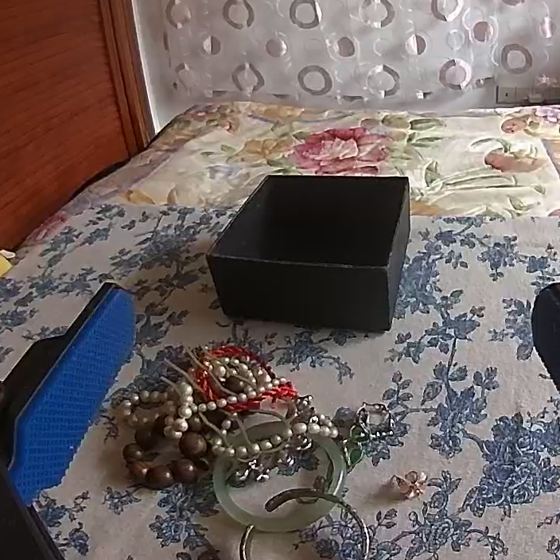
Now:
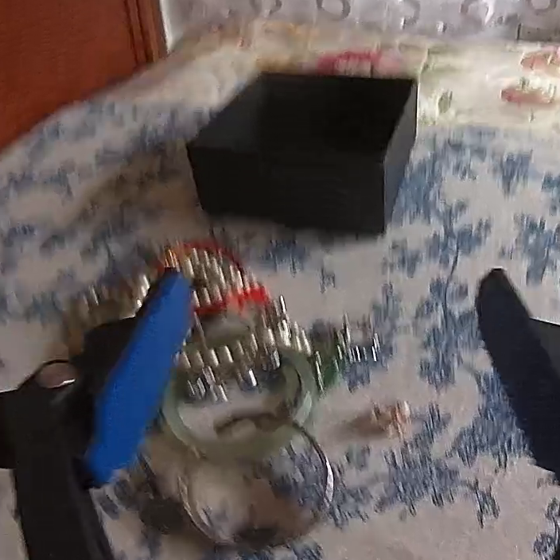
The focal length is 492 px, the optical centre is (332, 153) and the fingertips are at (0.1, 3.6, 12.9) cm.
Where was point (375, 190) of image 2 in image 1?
[380, 292]
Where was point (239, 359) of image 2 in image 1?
[276, 446]
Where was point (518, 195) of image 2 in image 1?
[505, 279]
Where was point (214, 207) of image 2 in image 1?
[235, 312]
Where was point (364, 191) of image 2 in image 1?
[371, 293]
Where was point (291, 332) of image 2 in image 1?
[319, 421]
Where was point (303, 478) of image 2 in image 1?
[342, 539]
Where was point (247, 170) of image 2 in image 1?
[265, 278]
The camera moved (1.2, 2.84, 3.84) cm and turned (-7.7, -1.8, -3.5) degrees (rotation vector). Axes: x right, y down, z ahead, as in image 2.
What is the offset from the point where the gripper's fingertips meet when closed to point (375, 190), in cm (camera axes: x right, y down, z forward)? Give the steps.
Match in image 1: (380, 292)
Lens distortion: too large to triangulate
Depth by eye ≈ 27.0 cm
Right of the camera = (x - centre x) × depth / focal length = (375 - 332) × 27.0 / 492 = 2.4 cm
Down from the camera = (y - centre y) × depth / focal length = (190 - 153) × 27.0 / 492 = 2.0 cm
From the fingertips = (right, down, depth) - fingertips = (2.4, 2.0, 27.0) - (0.1, 3.6, 12.9) = (2.3, -1.6, 14.1) cm
If I closed now, would that point be between the fingertips? no
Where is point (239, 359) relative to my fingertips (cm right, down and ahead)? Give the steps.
Match in image 1: (276, 446)
Lens distortion: too large to triangulate
Depth by eye ≈ 20.4 cm
Right of the camera ≈ -4.2 cm
Down from the camera ≈ 9.3 cm
From the fingertips = (right, down, depth) - fingertips = (-4.2, 9.3, 20.4) - (0.1, 3.6, 12.9) = (-4.3, 5.7, 7.5) cm
If I closed now, would that point be between the fingertips? no
